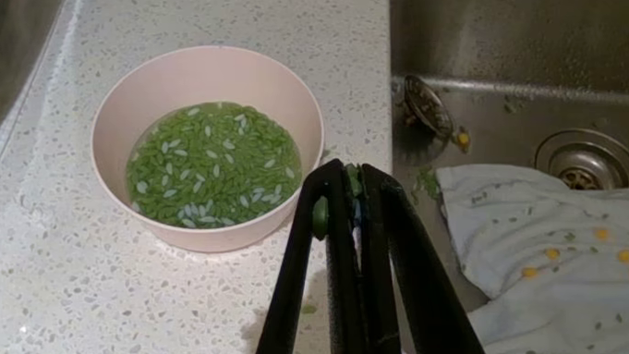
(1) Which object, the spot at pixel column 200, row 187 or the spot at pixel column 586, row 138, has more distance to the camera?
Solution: the spot at pixel column 586, row 138
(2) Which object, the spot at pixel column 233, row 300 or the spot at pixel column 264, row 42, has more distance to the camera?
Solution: the spot at pixel column 264, row 42
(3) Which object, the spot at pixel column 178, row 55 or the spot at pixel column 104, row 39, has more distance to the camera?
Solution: the spot at pixel column 104, row 39
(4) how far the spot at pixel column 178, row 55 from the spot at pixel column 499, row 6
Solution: around 36.0 centimeters
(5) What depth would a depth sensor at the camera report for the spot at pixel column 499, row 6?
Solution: around 57.8 centimeters
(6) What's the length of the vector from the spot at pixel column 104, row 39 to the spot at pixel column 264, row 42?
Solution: around 11.2 centimeters
